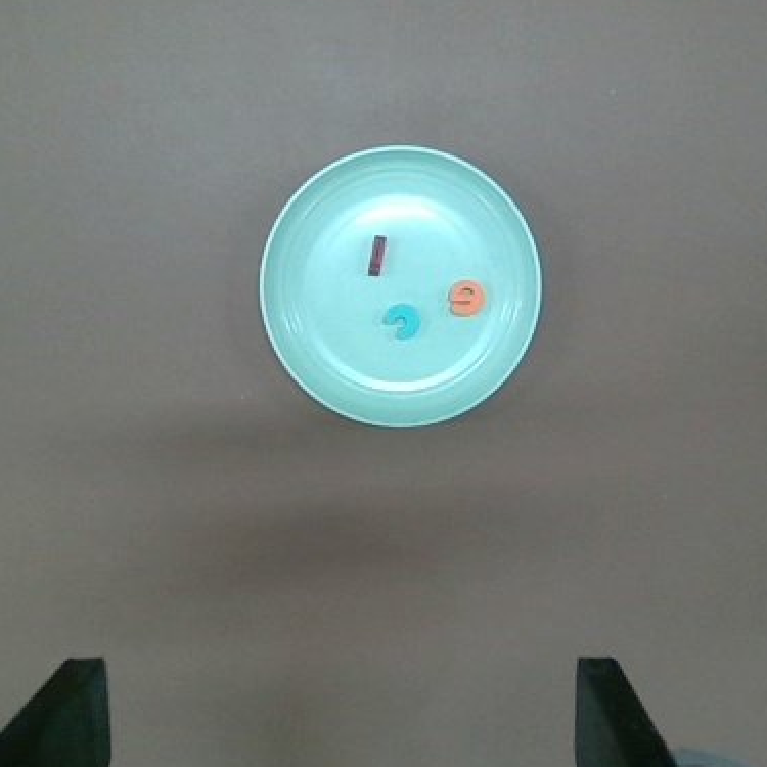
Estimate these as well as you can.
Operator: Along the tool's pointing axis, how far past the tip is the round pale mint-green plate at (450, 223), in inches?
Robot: 16.5 in in the pointing direction.
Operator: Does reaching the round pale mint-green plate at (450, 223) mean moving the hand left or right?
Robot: Confirmed: right.
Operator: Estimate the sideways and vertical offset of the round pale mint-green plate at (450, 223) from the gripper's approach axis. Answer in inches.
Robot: Move 2.0 in to the right and 5.3 in up.
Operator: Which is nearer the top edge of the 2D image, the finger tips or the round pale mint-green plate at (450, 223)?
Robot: The round pale mint-green plate at (450, 223) is closer to the top edge than the finger tips.
